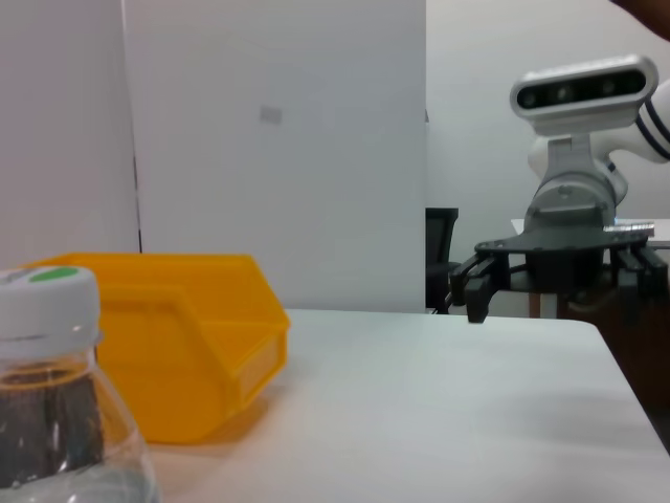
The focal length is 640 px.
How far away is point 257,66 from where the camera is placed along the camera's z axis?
82.1cm

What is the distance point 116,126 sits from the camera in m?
0.83

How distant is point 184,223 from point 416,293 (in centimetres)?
32.9

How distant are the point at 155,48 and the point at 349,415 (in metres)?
0.57

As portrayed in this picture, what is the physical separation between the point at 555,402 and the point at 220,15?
0.61 metres

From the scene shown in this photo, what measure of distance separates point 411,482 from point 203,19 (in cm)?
64.6

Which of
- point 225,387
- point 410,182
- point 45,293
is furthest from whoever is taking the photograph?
point 410,182

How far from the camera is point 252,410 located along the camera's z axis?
0.52m

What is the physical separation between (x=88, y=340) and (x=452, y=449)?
1.115ft

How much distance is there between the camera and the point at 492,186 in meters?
2.62

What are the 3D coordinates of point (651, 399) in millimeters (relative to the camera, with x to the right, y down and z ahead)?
(1076, 484, 2143)

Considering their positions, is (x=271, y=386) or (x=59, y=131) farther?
(x=59, y=131)

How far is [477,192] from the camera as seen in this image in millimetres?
2638

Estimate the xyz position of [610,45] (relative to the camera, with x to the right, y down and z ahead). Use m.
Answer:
(1.073, -0.793, 2.446)

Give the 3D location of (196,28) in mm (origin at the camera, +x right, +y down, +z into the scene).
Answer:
(-169, -290, 826)

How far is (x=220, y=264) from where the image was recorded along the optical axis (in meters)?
0.55

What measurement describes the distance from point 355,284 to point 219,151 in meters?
0.25

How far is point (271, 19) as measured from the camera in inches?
31.79

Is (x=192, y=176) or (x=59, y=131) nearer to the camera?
(x=59, y=131)

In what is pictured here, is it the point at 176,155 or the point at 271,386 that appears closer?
the point at 271,386

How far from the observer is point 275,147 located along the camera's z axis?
836 mm

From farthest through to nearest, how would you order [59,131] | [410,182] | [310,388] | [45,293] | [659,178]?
[659,178] > [410,182] > [59,131] > [310,388] > [45,293]

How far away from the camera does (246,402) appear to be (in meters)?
0.45
